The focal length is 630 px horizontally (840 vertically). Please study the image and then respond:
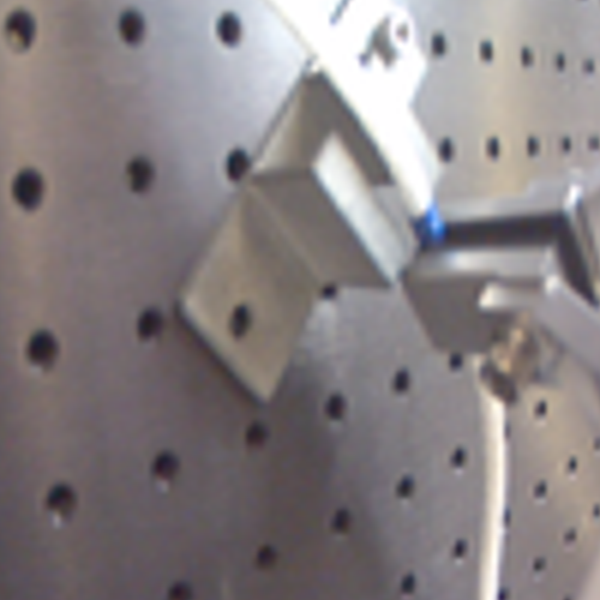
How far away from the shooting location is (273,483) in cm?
15.4

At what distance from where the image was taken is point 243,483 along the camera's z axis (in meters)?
0.15

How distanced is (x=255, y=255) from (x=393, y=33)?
5.9cm

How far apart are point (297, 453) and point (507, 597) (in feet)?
0.38

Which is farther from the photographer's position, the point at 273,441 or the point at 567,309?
the point at 273,441

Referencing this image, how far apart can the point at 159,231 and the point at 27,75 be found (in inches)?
1.49

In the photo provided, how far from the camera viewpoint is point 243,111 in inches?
5.66

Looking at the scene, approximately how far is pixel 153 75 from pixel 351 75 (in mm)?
43

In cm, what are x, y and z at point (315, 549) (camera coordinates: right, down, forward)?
(0.4, 5.0, 16.2)

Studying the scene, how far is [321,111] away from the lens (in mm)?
137

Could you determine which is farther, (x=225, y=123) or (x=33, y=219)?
(x=225, y=123)

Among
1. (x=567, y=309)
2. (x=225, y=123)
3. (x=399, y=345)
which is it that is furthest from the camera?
(x=399, y=345)

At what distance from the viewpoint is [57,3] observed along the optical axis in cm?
11.7

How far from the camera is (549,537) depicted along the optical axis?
9.19 inches

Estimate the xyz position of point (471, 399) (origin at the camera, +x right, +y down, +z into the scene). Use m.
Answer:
(0.055, 0.024, 0.197)

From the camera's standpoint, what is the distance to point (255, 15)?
5.68 inches

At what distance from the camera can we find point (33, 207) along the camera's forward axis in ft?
0.42

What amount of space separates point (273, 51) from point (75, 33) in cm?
4.9

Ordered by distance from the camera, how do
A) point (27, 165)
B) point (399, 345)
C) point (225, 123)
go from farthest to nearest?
point (399, 345), point (225, 123), point (27, 165)

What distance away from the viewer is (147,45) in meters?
0.13

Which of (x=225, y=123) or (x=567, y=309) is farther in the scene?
(x=225, y=123)

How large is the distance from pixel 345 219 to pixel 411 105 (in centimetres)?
6.1

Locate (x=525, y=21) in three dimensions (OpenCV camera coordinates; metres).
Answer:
(0.081, -0.075, 0.209)
